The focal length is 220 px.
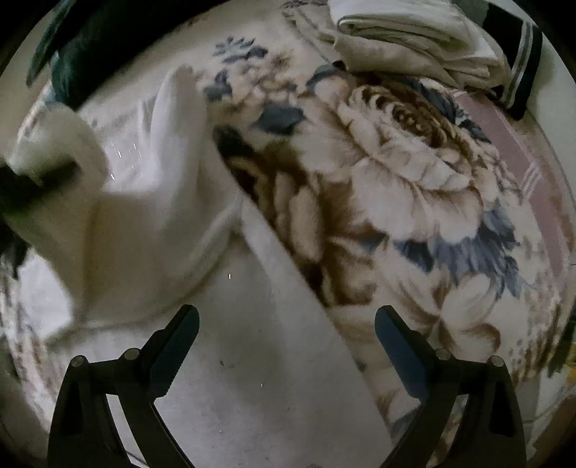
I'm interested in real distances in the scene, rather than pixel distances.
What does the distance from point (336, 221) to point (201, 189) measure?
104 mm

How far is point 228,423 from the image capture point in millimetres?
138

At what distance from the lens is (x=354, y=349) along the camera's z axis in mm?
145

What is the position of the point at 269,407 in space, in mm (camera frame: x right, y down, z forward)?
(-11, 126, 140)

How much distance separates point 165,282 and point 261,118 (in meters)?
0.16

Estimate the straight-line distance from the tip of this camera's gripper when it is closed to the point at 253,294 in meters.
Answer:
0.04

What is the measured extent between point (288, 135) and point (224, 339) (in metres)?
0.17

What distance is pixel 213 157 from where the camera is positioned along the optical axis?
163mm

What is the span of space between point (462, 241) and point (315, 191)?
0.13 meters

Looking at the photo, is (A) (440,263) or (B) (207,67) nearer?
(A) (440,263)

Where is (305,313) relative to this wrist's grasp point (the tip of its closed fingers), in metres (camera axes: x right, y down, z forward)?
(0.014, 0.011, 0.020)

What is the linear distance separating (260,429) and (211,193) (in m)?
0.20

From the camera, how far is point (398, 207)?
0.15 m

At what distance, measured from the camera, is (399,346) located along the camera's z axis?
3.07 inches

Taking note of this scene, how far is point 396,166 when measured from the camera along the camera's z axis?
15.3 centimetres

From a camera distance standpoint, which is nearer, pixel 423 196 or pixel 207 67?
pixel 423 196

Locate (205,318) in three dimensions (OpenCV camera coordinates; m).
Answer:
(-0.059, 0.054, 0.154)

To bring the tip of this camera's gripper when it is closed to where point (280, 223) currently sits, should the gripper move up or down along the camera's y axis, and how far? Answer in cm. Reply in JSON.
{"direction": "up", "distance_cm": 5.3}

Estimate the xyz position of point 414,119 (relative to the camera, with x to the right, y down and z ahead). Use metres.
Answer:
(0.121, -0.117, 0.155)

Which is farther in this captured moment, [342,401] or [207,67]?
[207,67]

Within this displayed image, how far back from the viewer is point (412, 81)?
160mm

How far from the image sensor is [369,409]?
0.428ft

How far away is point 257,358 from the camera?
5.85 inches

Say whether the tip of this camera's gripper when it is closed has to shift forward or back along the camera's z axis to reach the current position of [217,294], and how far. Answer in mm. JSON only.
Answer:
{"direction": "forward", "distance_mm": 29}

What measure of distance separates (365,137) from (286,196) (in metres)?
0.09
